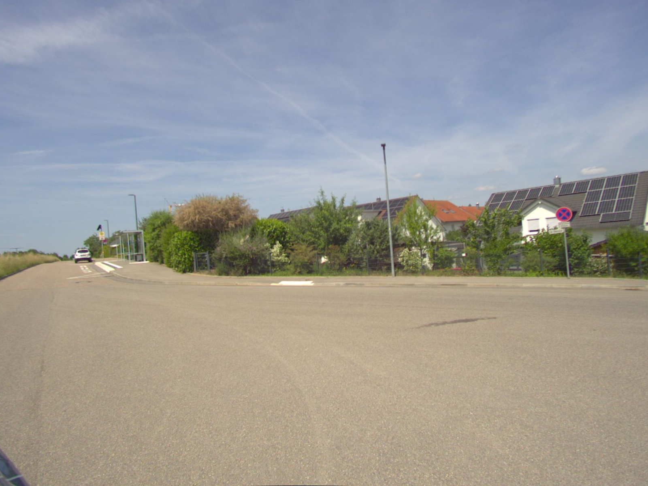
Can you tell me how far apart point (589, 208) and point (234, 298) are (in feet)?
101

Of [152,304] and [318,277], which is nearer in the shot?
[152,304]

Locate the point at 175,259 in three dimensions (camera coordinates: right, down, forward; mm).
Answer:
(-8440, 906, 22578)

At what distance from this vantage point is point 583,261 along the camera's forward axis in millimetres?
17950

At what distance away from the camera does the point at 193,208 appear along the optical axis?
21.9 metres

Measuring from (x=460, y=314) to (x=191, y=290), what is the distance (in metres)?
10.8

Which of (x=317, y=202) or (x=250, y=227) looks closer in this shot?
(x=250, y=227)

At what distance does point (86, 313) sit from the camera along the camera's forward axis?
32.5 feet

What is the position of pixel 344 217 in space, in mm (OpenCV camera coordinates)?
(1155, -1469, 23973)

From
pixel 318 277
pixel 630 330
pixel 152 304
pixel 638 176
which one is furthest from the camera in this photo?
pixel 638 176

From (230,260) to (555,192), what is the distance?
3021 centimetres

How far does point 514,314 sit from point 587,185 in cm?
3170

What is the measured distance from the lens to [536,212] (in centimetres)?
3393

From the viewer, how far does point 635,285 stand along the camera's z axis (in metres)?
15.2

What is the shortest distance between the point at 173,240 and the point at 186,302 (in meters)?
12.4

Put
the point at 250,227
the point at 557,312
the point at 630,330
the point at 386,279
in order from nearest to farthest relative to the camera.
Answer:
the point at 630,330
the point at 557,312
the point at 386,279
the point at 250,227

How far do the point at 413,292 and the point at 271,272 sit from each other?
8.54m

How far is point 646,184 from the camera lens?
1258 inches

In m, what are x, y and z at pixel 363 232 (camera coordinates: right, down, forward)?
(1.94, -0.50, 20.50)

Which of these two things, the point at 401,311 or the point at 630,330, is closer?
the point at 630,330

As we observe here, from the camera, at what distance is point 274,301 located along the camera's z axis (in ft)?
39.1

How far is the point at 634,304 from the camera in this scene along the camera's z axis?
11.0m

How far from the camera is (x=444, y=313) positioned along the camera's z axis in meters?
9.61
